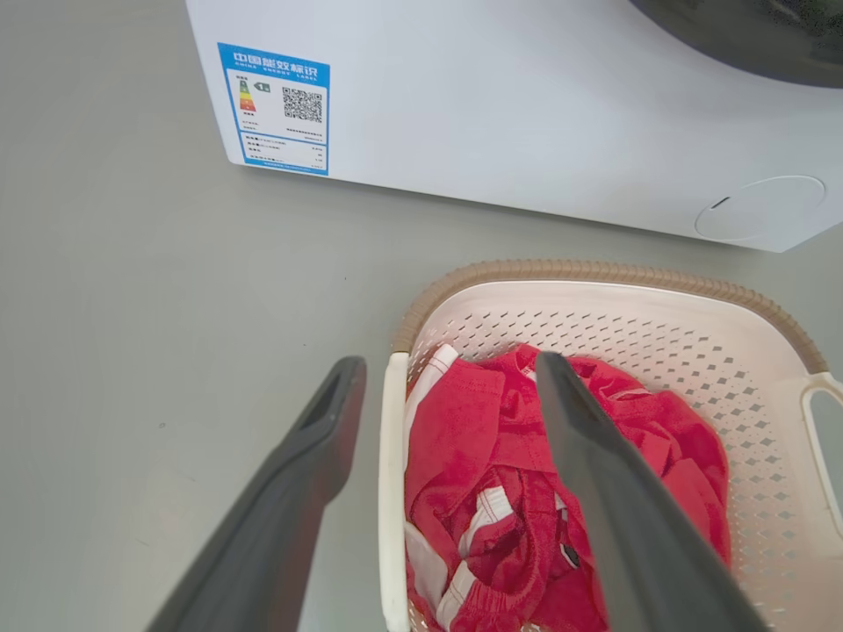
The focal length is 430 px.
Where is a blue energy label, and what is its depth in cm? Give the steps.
Position in the image: (279, 109)
Edge pixels: (232, 109), (329, 110)
Size in pixels = √((329 - 232)² + (110 - 109)²) = 97 px
Real size ≈ 6.6 cm
Distance from the camera = focal length × real size / size in pixels = 430 × 6.6 / 97 = 29.3 cm
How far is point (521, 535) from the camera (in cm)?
30.2
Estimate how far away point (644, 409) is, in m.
0.363
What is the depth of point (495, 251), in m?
0.441
